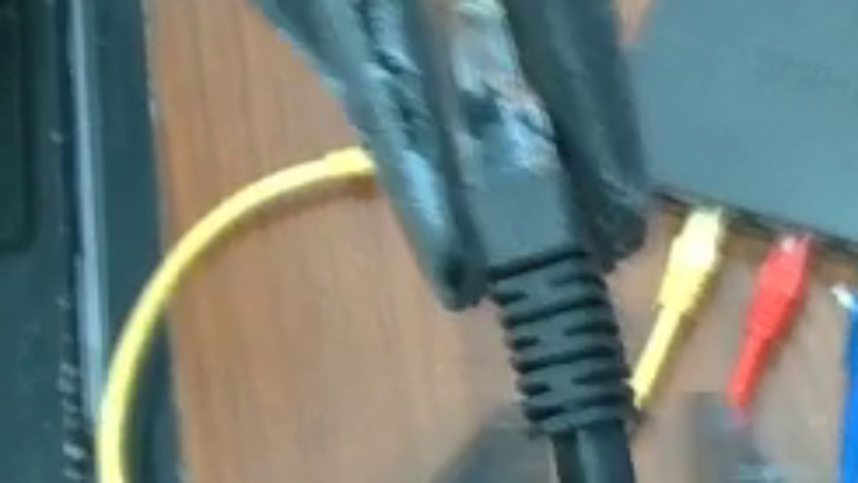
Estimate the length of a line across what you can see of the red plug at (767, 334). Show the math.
Physical size: about 5.4 cm
Edge pixels: (748, 406), (793, 236)
Apparent size = sqrt((793 - 748)^2 + (406 - 236)^2) = 176 px
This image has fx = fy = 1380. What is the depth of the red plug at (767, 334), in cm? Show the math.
Distance = focal length * physical size / apparent size = 1380 * 5.4 / 176 = 42.3 cm
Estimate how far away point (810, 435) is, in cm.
42.0
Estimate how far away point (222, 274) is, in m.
0.485
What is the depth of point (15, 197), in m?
0.503
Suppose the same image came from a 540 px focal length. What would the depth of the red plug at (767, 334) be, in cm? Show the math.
Distance = focal length * physical size / apparent size = 540 * 5.4 / 176 = 16.6 cm
